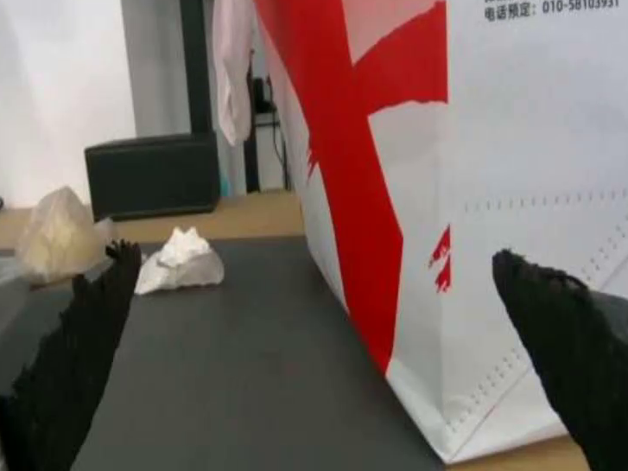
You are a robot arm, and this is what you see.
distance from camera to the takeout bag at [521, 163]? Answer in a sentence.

In this image, the depth of the takeout bag at [521, 163] is roughly 19.7 cm.

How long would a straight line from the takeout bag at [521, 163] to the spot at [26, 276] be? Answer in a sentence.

The spot at [26, 276] lies at a distance from the takeout bag at [521, 163] of about 45.8 cm.

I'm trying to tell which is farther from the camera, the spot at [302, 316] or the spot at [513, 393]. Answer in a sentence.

As for the spot at [302, 316] and the spot at [513, 393], the farther away is the spot at [302, 316].

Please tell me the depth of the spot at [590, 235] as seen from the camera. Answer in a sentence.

The distance from the camera to the spot at [590, 235] is 20.5 cm.

